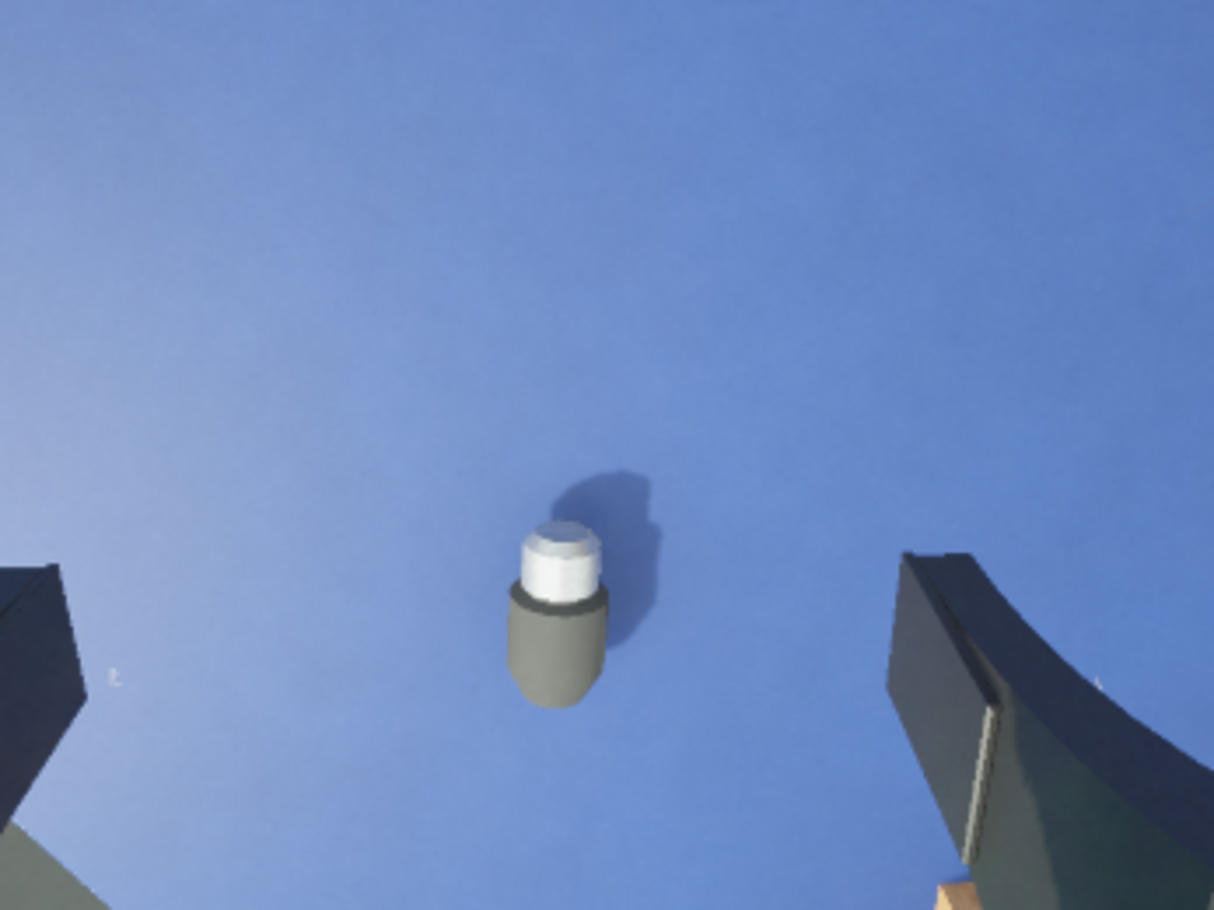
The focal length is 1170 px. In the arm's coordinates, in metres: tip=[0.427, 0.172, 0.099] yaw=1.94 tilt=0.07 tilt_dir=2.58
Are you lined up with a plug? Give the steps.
Plug: at (558, 614)
Going straight down, the gripper lands at: (490, 348)
Error right in the picture ≈ 0.012 m
Error up in the picture ≈ -0.050 m
Picture right, in the arm's axes = (cos(yaw), sin(yaw)) = (cos(1.94), sin(1.94)) = (-0.361, 0.933)
Picture up, in the arm's axes = (-sin(yaw), cos(yaw)) = (-0.933, -0.361)
Move = error right * picture right + error up * picture up = 0.012 * (-0.361, 0.933) + (-0.050) * (-0.933, -0.361) = (0.042, 0.029) m
Target = tip + move = (0.427, 0.172) + (0.042, 0.029) = (0.469, 0.201) m
Length of the move = sqrt(0.042^2 + 0.029^2) = 0.051 m
Lined up (within 0.02 m)? 0.051 >= 0.02, so no
